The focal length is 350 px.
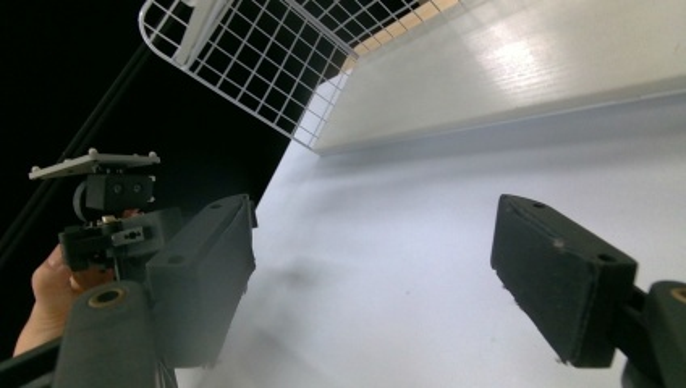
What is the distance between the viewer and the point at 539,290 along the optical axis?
0.226ft

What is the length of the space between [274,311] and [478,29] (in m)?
0.319

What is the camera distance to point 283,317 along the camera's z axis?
0.336 m

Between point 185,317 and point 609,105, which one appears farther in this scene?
point 609,105

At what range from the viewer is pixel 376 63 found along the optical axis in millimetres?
423

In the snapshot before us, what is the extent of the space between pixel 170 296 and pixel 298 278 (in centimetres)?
29.4

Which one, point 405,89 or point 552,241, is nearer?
point 552,241

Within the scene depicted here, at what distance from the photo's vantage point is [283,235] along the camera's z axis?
0.426 metres

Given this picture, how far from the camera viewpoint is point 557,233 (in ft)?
0.214

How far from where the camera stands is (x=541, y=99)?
20.1 centimetres

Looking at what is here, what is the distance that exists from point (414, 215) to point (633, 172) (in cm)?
13.0

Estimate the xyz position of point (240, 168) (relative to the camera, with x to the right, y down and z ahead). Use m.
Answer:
(-0.384, -0.099, 1.334)

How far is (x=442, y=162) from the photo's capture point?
0.263m

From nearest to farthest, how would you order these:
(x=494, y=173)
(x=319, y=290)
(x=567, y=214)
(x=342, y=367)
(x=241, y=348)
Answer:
(x=567, y=214)
(x=494, y=173)
(x=342, y=367)
(x=319, y=290)
(x=241, y=348)

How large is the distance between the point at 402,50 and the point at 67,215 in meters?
1.135

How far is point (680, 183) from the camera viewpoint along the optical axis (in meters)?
0.143

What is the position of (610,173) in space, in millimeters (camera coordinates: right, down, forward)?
(128, -10, 165)

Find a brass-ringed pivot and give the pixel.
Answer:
(105,296)
